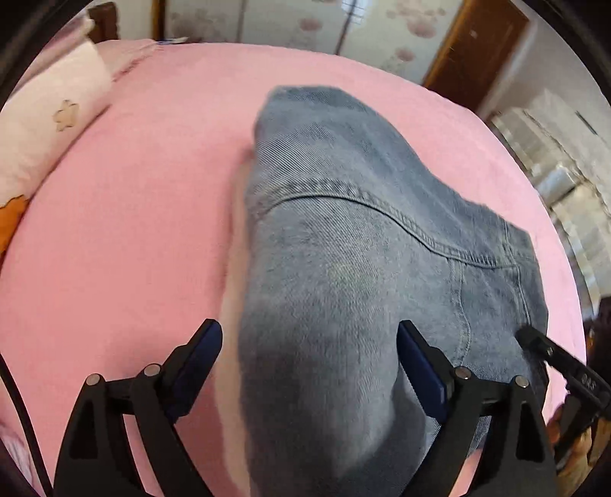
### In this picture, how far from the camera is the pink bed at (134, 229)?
18.8 cm.

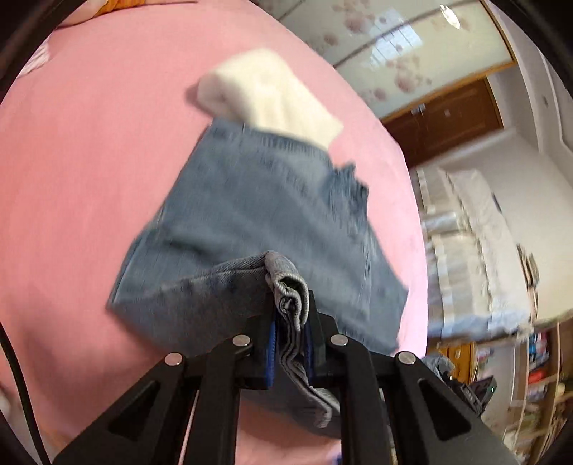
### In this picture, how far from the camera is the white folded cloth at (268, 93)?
32.8 cm.

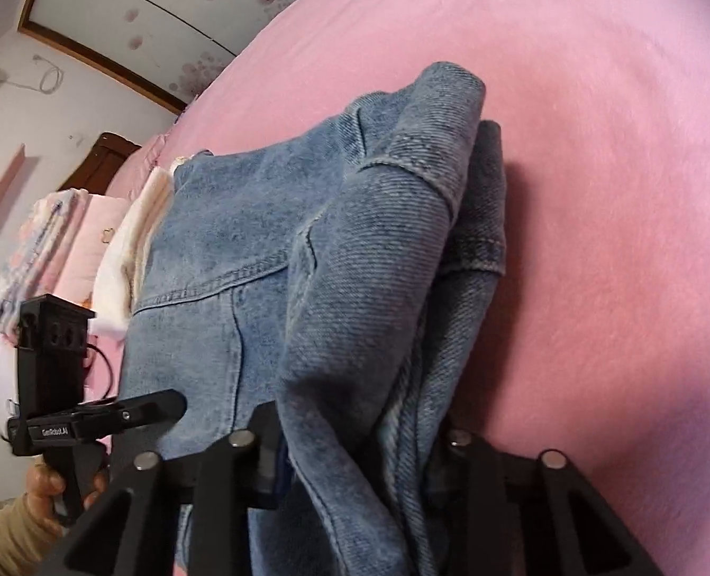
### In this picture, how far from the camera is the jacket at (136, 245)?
38.3 cm.

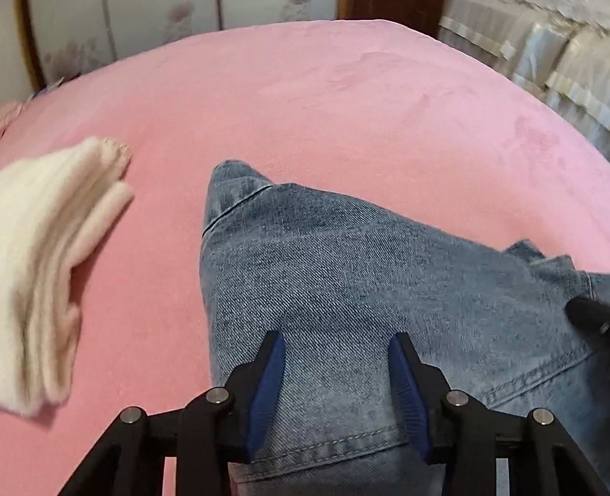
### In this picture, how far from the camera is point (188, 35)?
137.1 cm.

